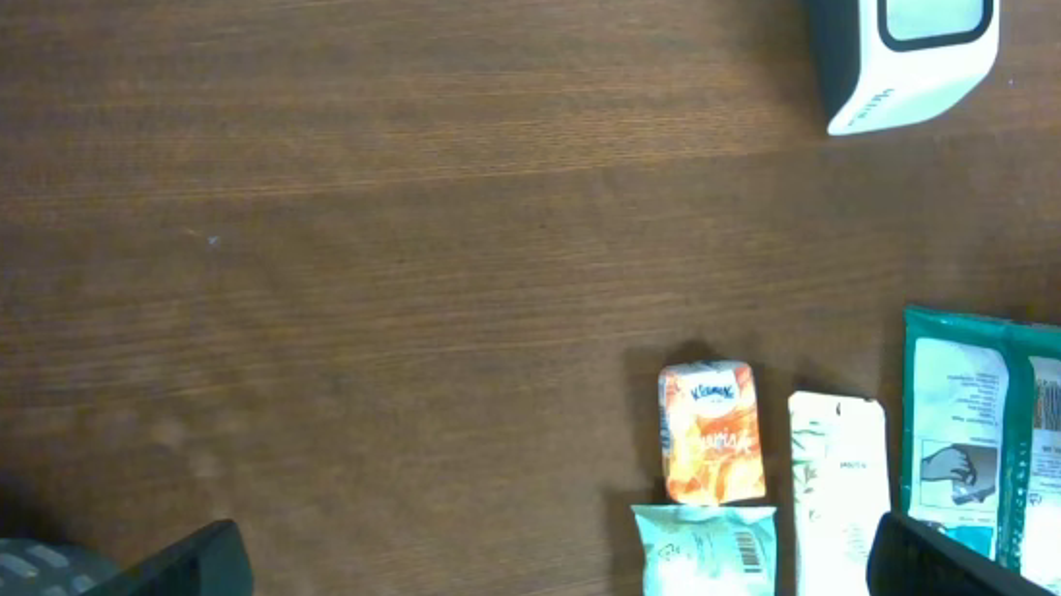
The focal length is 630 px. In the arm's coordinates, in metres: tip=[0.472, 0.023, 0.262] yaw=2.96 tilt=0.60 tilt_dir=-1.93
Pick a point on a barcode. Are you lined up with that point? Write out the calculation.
Barcode: at (1054, 395)
Where the gripper would land, going straight down: (503, 450)
Offset right in the picture ≈ 0.345 m
Offset up in the picture ≈ 0.037 m
Picture right, in the arm's axes = (cos(yaw), sin(yaw)) = (cos(2.96), sin(2.96)) = (-0.984, 0.181)
Picture up, in the arm's axes = (-sin(yaw), cos(yaw)) = (-0.181, -0.984)
Move = offset right × picture right + offset up × picture up = 0.345 × (-0.984, 0.181) + 0.037 × (-0.181, -0.984) = (-0.346, 0.026) m
Goal = tip + move = (0.472, 0.023) + (-0.346, 0.026) = (0.126, 0.049) m
Distance to move = √((-0.346)² + 0.026²) = 0.347 m
Lined up (within 0.02 m)? 0.347 ≥ 0.02, so no
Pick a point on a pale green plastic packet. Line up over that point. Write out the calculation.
Pale green plastic packet: at (709, 544)
Where the gripper would land, going straight down: (503, 450)
Offset right in the picture ≈ 0.113 m
Offset up in the picture ≈ -0.048 m
Picture right, in the arm's axes = (cos(yaw), sin(yaw)) = (cos(2.96), sin(2.96)) = (-0.984, 0.181)
Picture up, in the arm's axes = (-sin(yaw), cos(yaw)) = (-0.181, -0.984)
Move = offset right × picture right + offset up × picture up = 0.113 × (-0.984, 0.181) + (-0.048) × (-0.181, -0.984) = (-0.103, 0.068) m
Goal = tip + move = (0.472, 0.023) + (-0.103, 0.068) = (0.369, 0.091) m
Distance to move = √((-0.103)² + 0.068²) = 0.123 m
Lined up already (within 0.02 m)? 0.123 ≥ 0.02, so no
